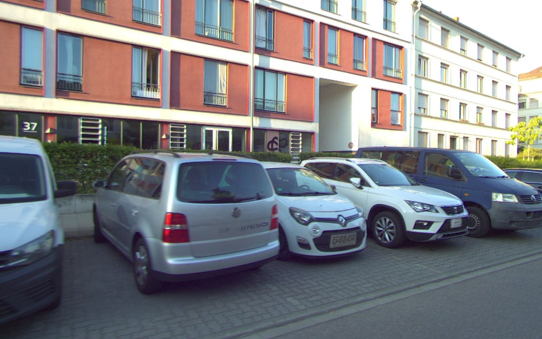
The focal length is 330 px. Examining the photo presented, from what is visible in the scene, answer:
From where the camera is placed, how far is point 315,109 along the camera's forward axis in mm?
21301

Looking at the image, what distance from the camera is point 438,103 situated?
29585 millimetres

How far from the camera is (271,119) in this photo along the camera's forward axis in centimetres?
1959

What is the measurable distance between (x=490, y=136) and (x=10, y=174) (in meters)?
41.3

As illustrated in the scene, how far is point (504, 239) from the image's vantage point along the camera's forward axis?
6956 mm

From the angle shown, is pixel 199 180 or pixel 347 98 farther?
pixel 347 98

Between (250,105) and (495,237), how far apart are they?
552 inches

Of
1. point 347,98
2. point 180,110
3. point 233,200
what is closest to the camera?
point 233,200

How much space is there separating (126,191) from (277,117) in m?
16.0

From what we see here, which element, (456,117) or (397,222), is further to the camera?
(456,117)

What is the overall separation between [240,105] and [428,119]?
17960mm

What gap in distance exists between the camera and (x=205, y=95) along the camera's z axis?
687 inches

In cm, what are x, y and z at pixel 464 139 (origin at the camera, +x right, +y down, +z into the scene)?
(1886, -277, 3238)

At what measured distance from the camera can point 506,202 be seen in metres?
6.90

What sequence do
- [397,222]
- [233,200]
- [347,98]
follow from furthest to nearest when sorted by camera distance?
[347,98] → [397,222] → [233,200]

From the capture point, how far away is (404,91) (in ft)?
85.5

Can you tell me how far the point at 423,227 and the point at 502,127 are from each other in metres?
39.2

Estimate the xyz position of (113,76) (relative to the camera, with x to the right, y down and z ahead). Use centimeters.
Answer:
(-731, -416, 1499)

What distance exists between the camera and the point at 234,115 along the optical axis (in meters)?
18.3

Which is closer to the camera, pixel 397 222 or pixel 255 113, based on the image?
pixel 397 222

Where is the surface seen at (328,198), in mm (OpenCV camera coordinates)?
(937, 453, 5444)

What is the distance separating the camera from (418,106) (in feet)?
92.1

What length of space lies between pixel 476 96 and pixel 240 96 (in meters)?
27.1
